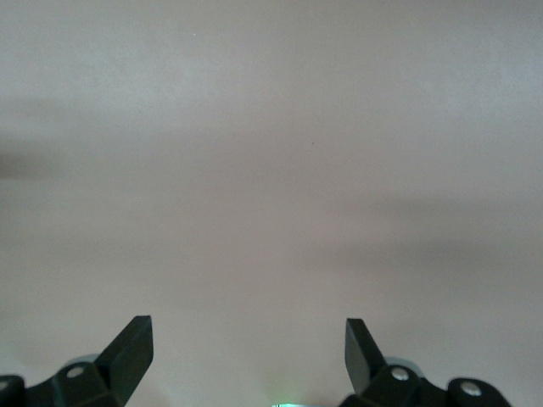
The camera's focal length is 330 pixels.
Seen from the camera, the point at (199, 144) lies at a depth of 0.536 m.
In this photo, of the point at (402, 59) and the point at (177, 255), the one closer to the camera is the point at (402, 59).
The z-distance from the camera to the point at (142, 34) is 0.497 m.
From where the picture was taken, the point at (161, 328) is about 0.626 m away.
